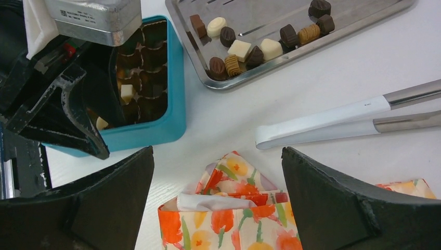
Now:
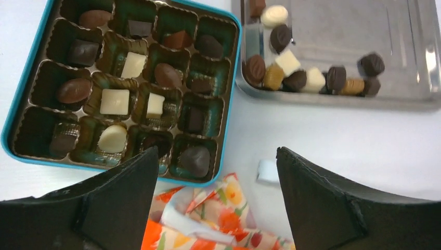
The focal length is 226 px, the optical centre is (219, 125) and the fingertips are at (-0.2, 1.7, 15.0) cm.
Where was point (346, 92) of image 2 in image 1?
[307, 40]
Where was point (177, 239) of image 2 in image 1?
[195, 218]
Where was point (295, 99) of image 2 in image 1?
[264, 69]
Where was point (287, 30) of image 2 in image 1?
[228, 29]
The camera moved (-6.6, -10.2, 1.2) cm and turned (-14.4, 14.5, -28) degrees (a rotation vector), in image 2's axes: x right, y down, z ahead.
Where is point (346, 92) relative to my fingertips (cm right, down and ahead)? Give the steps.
Same point in image 1: (307, 40)
Lens distortion: small
Without the rotation = (307, 40) rotated by (14.4, -14.5, 28) degrees = (296, 22)
Disparity in y = 22 - 92 = -70 px
Pixels from centre = 22 - 125 = -103 px
Depth = (focal length * move down - pixels from centre * move ahead) / disparity = (226 * (-10.2) - (-103) * 1.2) / (-70) = (-2305.2 - (-123.6)) / (-70) = -2181.6 / (-70) = 31.2 cm
Right of the camera ≈ 17.7 cm
Down from the camera ≈ -4.7 cm
From the fingertips = (right, down, depth) - fingertips = (17.7, -4.7, 31.2) - (-0.2, 1.7, 15.0) = (17.9, -6.4, 16.2) cm
Between the fingers? no
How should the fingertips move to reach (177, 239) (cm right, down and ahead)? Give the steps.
Same point in image 1: (195, 218)
Lens distortion: small
Without the rotation = (195, 218) rotated by (14.4, -14.5, 28) degrees = (110, 127)
Disparity in y = 127 - 239 = -112 px
Pixels from centre = 127 - 125 = 2 px
Depth = (focal length * move down - pixels from centre * move ahead) / disparity = (226 * (-10.2) - 2 * 1.2) / (-112) = (-2305.2 - 2.4) / (-112) = -2307.6 / (-112) = 20.6 cm
Right of the camera = (x - centre x) * depth / focal length = (177 - 219) * 20.6 / 226 = -3.8 cm
Down from the camera = (y - centre y) * depth / focal length = (239 - 125) * 20.6 / 226 = 10.4 cm
From the fingertips = (right, down, depth) - fingertips = (-3.8, 10.4, 20.6) - (-0.2, 1.7, 15.0) = (-3.6, 8.7, 5.6) cm
Between the fingers? no
